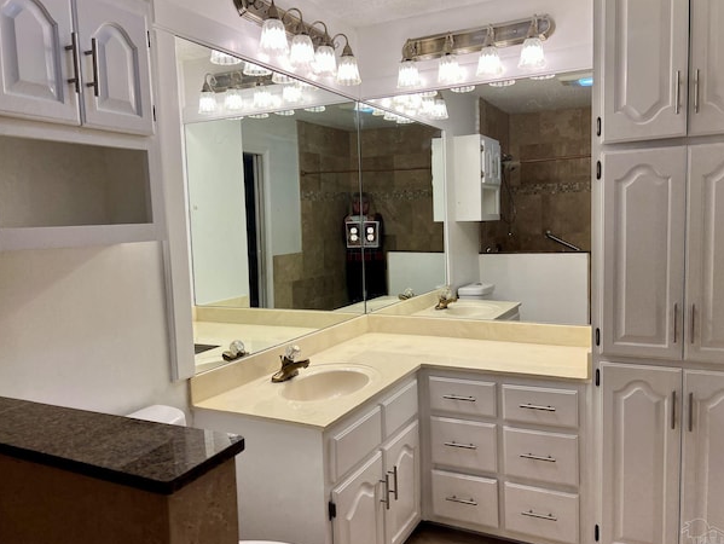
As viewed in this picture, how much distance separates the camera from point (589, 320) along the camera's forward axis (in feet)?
8.71

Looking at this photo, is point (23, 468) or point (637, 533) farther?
point (637, 533)

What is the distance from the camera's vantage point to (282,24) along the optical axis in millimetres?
2308

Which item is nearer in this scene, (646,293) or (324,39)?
(646,293)

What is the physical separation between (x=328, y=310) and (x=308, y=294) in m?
0.16

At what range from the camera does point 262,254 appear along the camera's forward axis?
2518 mm

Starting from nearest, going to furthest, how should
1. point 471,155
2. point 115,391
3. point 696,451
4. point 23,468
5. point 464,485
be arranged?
1. point 23,468
2. point 115,391
3. point 696,451
4. point 464,485
5. point 471,155

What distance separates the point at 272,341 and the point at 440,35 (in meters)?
1.79

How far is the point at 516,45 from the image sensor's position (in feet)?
8.88

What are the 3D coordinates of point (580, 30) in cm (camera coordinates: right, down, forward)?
(103, -114, 256)

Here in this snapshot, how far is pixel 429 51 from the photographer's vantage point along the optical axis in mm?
2883

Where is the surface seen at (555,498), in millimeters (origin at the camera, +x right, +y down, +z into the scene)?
(806, 944, 2271)

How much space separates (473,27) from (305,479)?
2284 millimetres

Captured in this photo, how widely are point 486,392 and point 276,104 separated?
1607 millimetres

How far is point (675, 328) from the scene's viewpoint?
1.99 meters

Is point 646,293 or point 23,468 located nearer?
point 23,468

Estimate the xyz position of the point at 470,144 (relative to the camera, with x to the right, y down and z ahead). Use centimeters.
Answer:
(59, -69, 293)

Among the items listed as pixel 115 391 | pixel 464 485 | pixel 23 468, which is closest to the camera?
pixel 23 468

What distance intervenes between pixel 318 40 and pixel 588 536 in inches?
99.6

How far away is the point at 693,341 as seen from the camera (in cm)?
197

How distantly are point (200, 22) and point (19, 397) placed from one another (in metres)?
1.40

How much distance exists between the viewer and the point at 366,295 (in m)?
3.18

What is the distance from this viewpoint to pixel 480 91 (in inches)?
112
